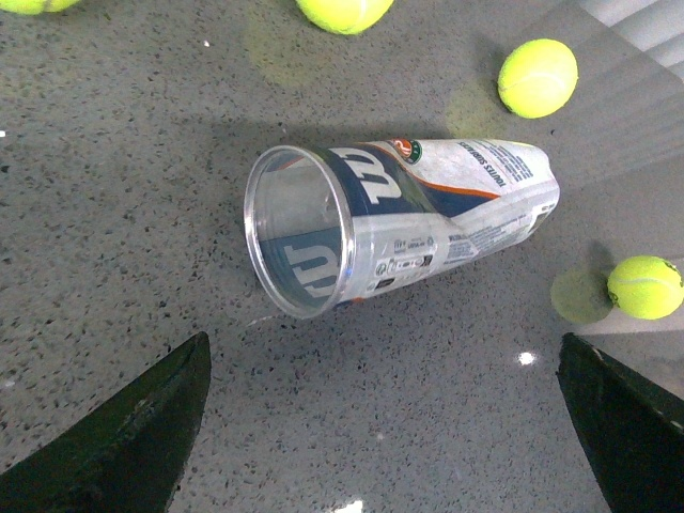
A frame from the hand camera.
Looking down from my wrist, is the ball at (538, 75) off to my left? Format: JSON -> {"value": false}
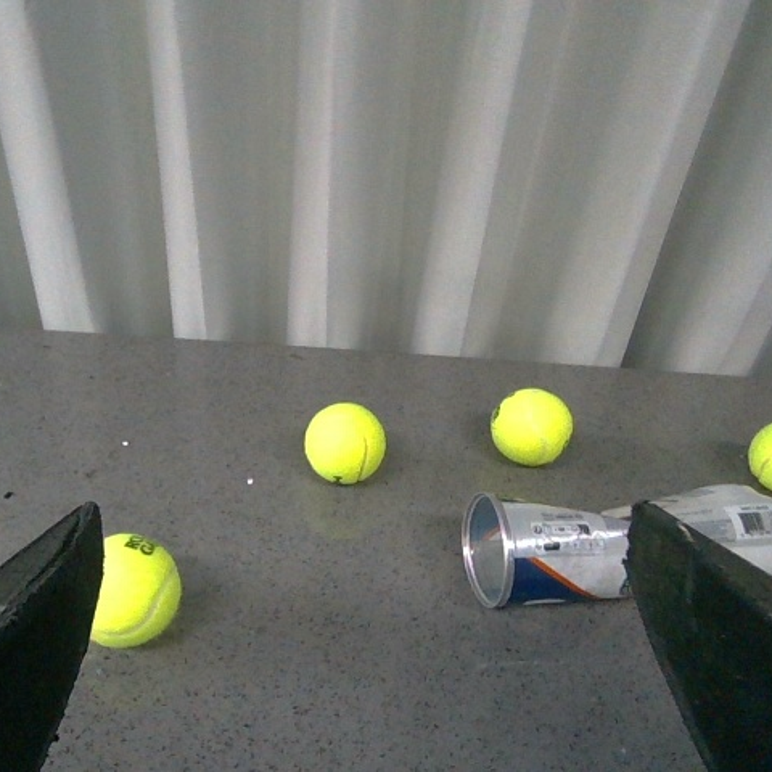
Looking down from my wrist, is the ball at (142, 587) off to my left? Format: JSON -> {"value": true}
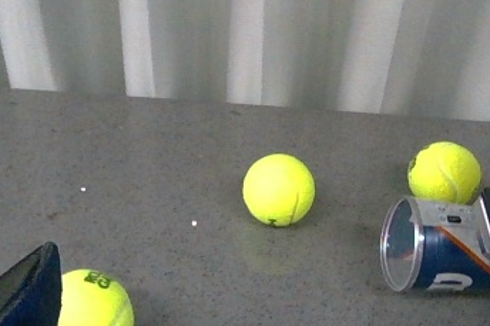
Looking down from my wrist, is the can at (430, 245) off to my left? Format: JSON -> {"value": false}
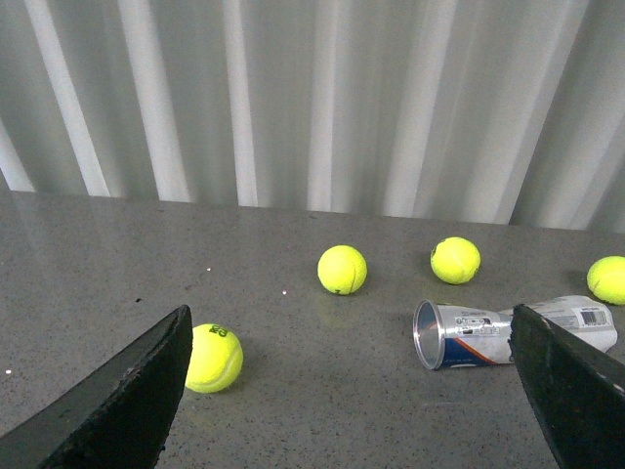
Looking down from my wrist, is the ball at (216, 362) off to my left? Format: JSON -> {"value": true}
